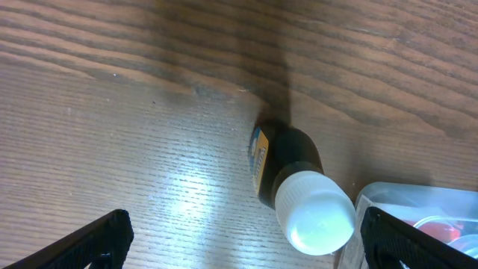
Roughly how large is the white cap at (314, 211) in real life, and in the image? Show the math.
Real span ≈ 2.9 cm
Endpoints: (287, 239), (339, 187)
Span in pixels = sqrt((339 - 287)^2 + (239 - 187)^2) = 74 px
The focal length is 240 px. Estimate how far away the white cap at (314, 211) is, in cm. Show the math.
Distance = focal length * real span / span in pixels = 240 * 2.9 / 74 = 9.4 cm
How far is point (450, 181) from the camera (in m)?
0.228
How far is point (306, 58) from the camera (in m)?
0.192
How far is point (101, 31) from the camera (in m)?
0.175
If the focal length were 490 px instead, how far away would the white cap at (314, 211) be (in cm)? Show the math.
Distance = focal length * real span / span in pixels = 490 * 2.9 / 74 = 19.2 cm
